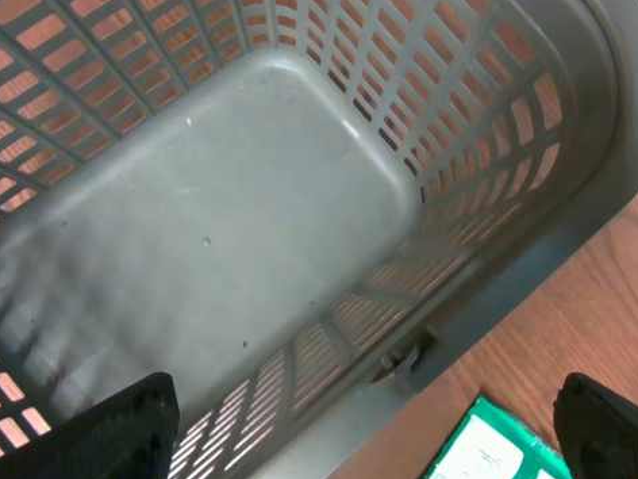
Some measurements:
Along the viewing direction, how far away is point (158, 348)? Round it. 0.40 metres
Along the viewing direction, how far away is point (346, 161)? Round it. 0.43 metres
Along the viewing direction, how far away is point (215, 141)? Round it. 0.43 metres
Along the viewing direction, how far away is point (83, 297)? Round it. 0.41 metres
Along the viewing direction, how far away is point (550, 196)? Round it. 0.19 metres
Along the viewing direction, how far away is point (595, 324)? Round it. 0.42 metres
